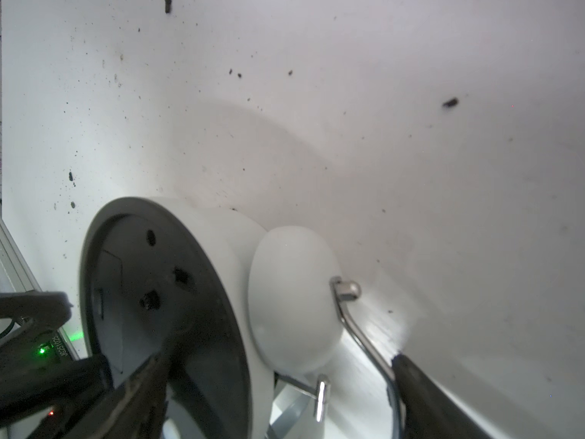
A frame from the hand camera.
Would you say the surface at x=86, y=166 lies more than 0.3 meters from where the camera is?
no
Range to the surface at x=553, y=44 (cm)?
It's about 7.5 centimeters away.
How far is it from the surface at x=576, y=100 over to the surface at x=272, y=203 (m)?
0.100 meters or so.
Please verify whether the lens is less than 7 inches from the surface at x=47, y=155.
no
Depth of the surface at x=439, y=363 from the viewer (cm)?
Roughly 9.7 centimeters.
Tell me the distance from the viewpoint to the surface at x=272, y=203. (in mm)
The camera is 122 millimeters from the surface at x=272, y=203.
